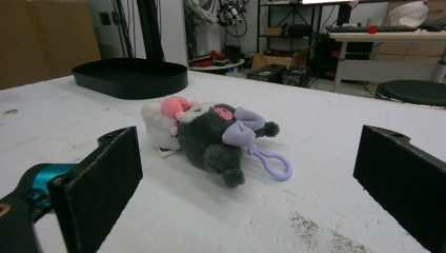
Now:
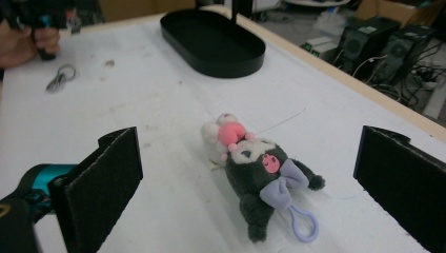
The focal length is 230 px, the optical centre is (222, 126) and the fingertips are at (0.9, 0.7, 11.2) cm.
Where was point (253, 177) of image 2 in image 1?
[210, 126]
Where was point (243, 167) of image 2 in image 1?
[197, 120]
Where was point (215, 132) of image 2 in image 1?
[157, 108]
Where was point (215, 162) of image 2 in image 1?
[165, 149]
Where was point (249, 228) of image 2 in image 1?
[223, 175]
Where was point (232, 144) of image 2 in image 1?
[180, 112]
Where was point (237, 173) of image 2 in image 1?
[192, 131]
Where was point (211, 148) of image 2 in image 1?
[157, 128]
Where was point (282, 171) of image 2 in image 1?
[236, 116]
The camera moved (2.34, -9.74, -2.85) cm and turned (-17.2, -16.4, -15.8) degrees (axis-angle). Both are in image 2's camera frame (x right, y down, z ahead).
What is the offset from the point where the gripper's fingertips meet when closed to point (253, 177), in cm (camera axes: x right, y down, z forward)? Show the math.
Same point in image 1: (210, 126)
Lens distortion: small
With the camera's turn undone = (210, 126) rotated by (17.2, 16.4, 15.8) degrees = (288, 60)
Disparity in y = 60 - 177 = -117 px
Pixels from centre = 60 - 126 = -66 px
Depth = (focal length * move down - pixels from centre * move ahead) / disparity = (230 * (-9.74) - (-66) * (-2.85)) / (-117) = (-2240.2 - 188.1) / (-117) = -2428.3 / (-117) = 20.8 cm
Right of the camera = (x - centre x) * depth / focal length = (253 - 222) * 20.8 / 230 = 2.8 cm
Down from the camera = (y - centre y) * depth / focal length = (177 - 126) * 20.8 / 230 = 4.6 cm
Offset = (right, down, depth) - fingertips = (2.8, 4.6, 20.8) - (0.9, 0.7, 11.2) = (1.9, 3.9, 9.6) cm
Would closing now pinch that exact spot? no
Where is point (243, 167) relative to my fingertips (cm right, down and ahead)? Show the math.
Same point in image 1: (197, 120)
Lens distortion: small
With the camera's turn undone = (197, 120) rotated by (17.2, 16.4, 15.8) degrees = (276, 50)
Disparity in y = 50 - 167 = -117 px
Pixels from centre = 50 - 126 = -76 px
Depth = (focal length * move down - pixels from centre * move ahead) / disparity = (230 * (-9.74) - (-76) * (-2.85)) / (-117) = (-2240.2 - 216.6) / (-117) = -2456.8 / (-117) = 21.0 cm
Right of the camera = (x - centre x) * depth / focal length = (243 - 222) * 21.0 / 230 = 1.9 cm
Down from the camera = (y - centre y) * depth / focal length = (167 - 126) * 21.0 / 230 = 3.7 cm
Offset = (right, down, depth) - fingertips = (1.9, 3.7, 21.0) - (0.9, 0.7, 11.2) = (1.0, 3.0, 9.8) cm
Would closing now pinch that exact spot? no
